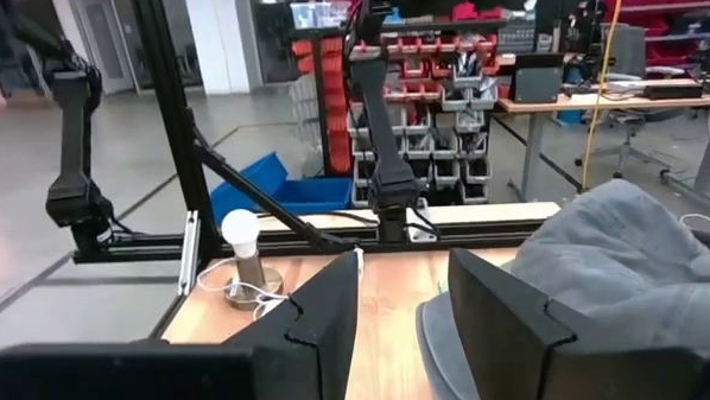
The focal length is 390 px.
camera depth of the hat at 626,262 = 261 mm.
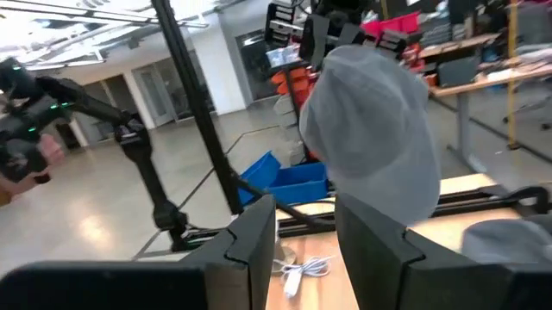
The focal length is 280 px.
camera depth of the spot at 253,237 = 68 mm.
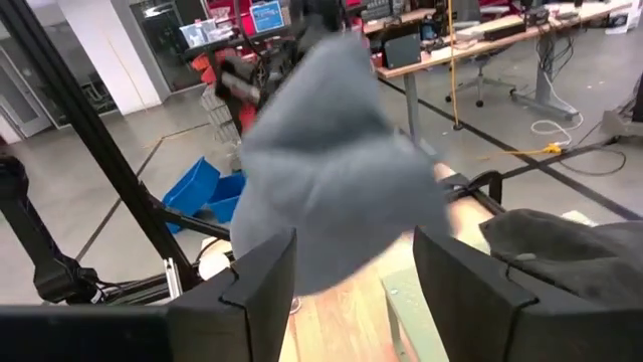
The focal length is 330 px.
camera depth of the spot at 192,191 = 2437 mm.
